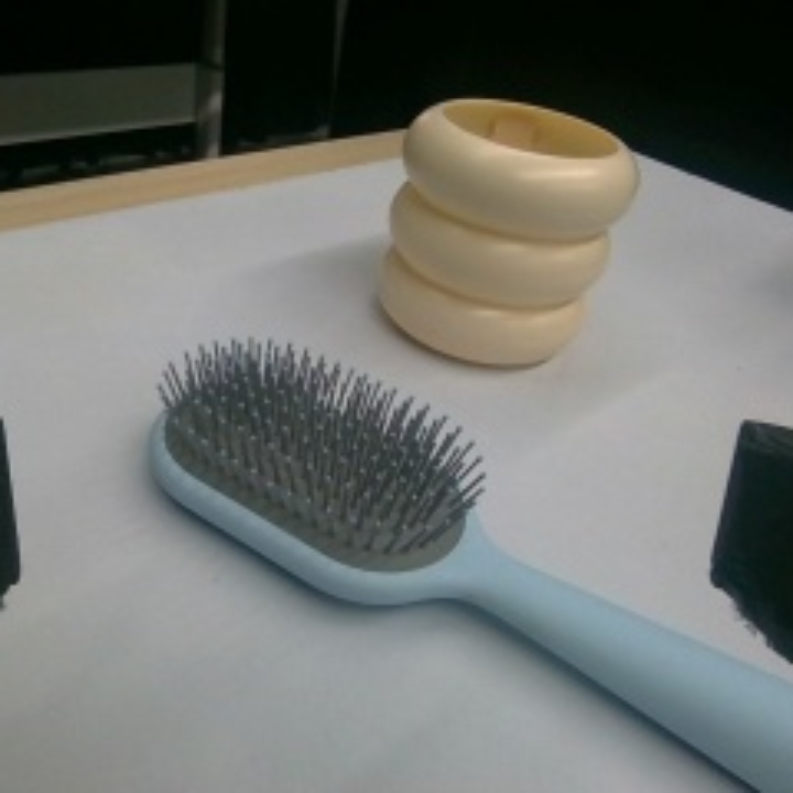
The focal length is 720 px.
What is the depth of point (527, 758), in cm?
19.3
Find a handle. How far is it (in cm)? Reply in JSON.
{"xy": [764, 728], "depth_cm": 18.4}
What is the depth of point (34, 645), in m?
0.199
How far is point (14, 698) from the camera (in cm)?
18.7
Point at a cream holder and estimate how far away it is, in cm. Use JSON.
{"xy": [513, 199], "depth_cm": 28.6}
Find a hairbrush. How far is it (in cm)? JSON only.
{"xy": [322, 467], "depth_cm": 22.9}
